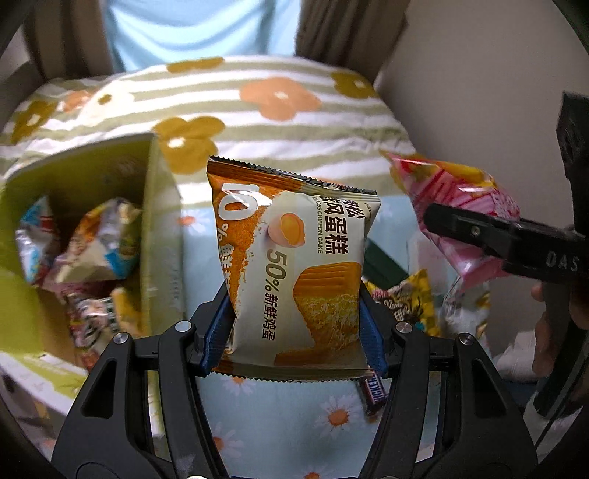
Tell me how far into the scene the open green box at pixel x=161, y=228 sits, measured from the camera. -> Approximately 17.2 centimetres.
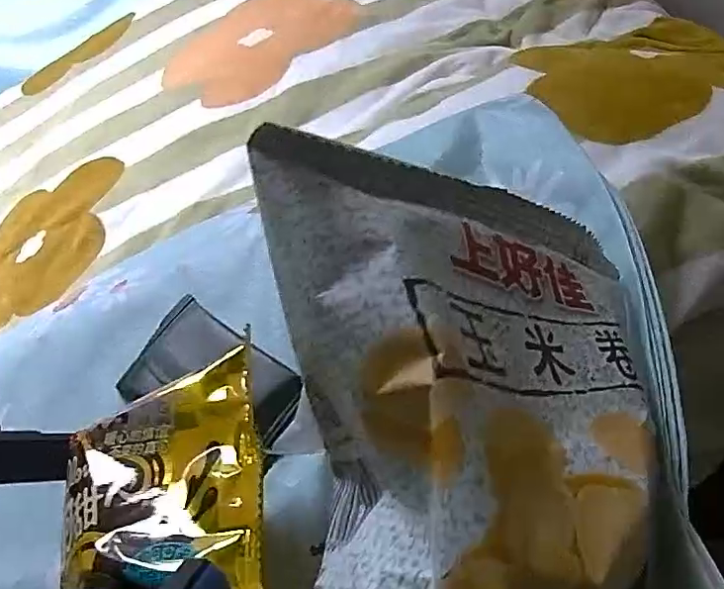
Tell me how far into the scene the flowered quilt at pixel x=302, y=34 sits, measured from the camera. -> Approximately 78.5 centimetres.
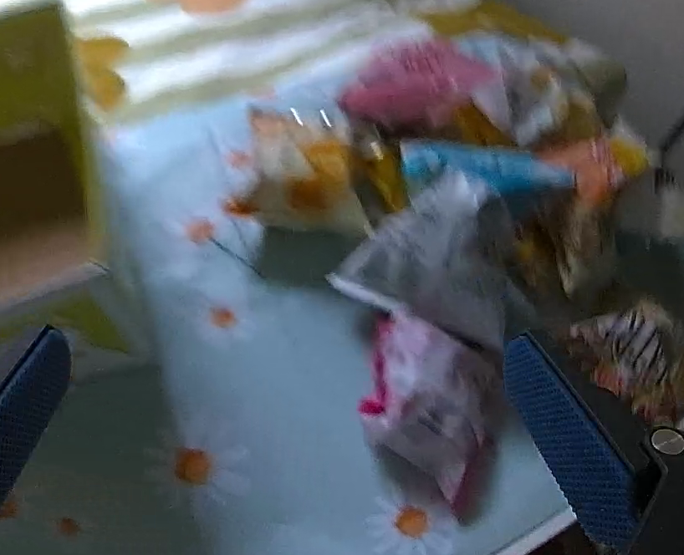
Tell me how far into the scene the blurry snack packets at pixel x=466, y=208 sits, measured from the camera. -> Approximately 27.7 centimetres.
